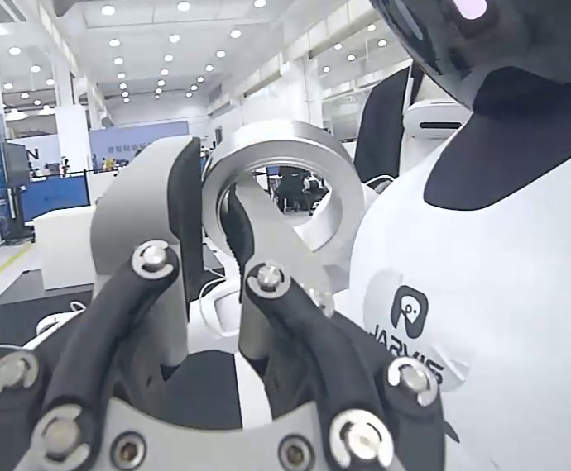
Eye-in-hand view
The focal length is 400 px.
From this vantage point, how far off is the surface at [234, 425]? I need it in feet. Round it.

5

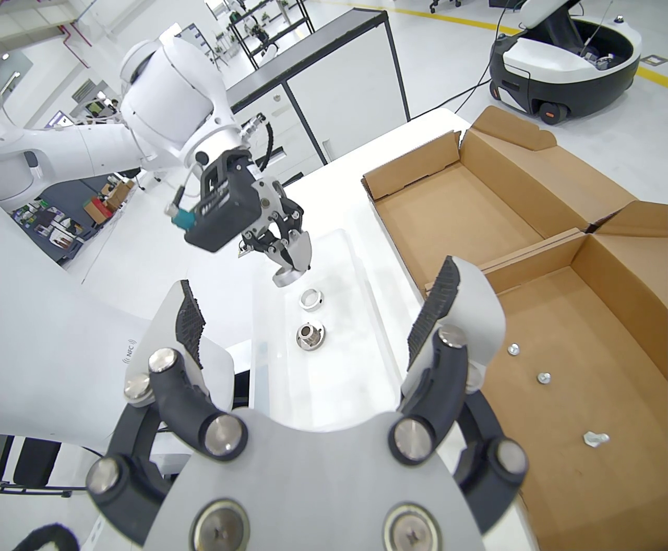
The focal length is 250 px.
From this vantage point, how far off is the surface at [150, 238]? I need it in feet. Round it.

10

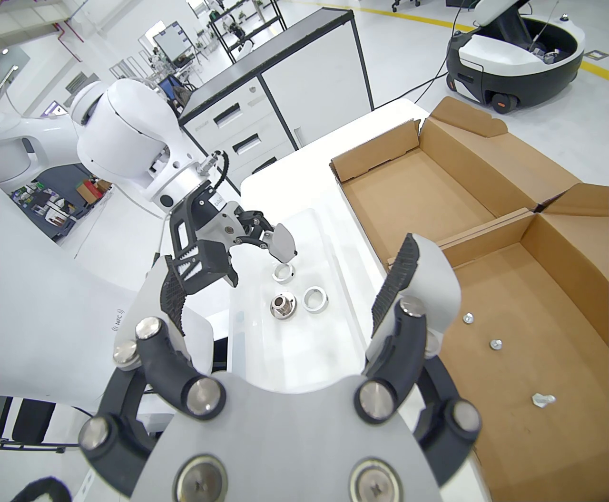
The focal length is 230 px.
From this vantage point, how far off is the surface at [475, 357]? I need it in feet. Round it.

1

